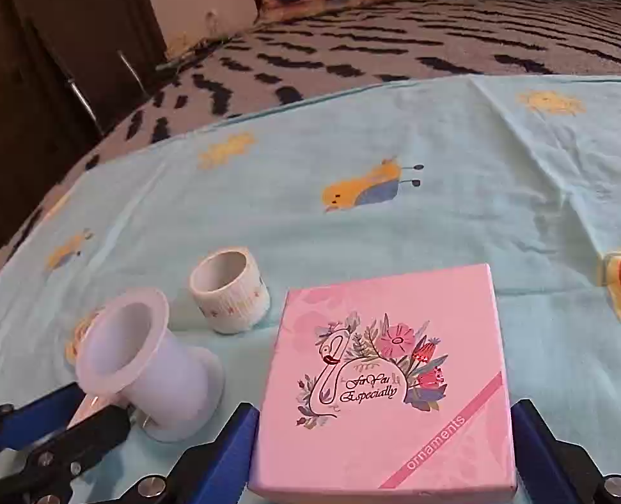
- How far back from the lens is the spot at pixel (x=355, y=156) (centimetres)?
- 26.7 cm.
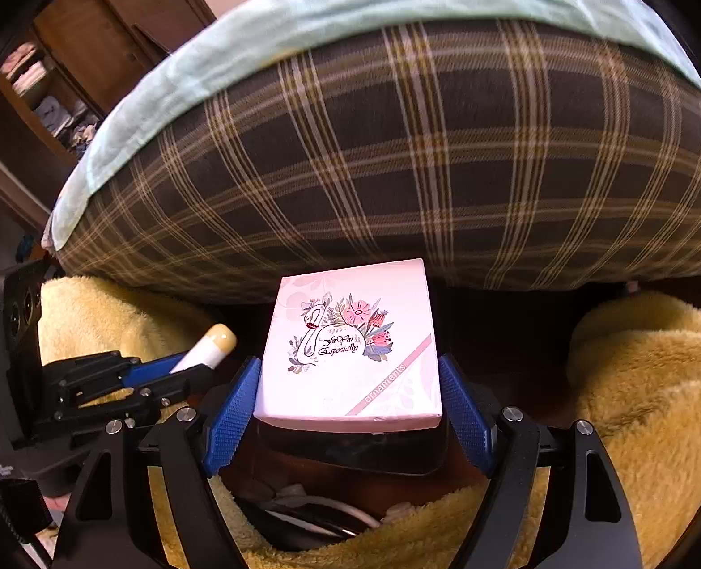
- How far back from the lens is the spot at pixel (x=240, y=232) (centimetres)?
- 15.3 cm.
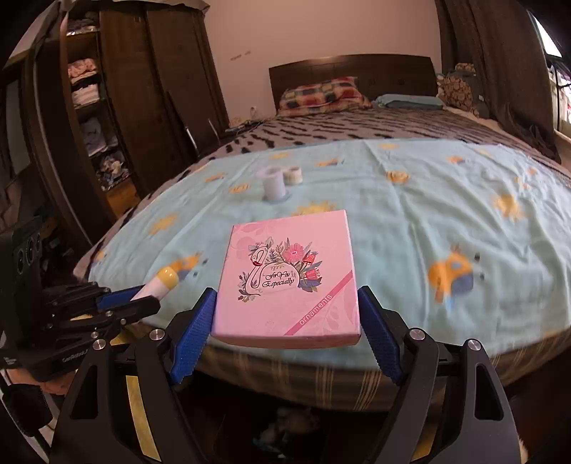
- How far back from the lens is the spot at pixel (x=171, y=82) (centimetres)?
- 121.5 cm.
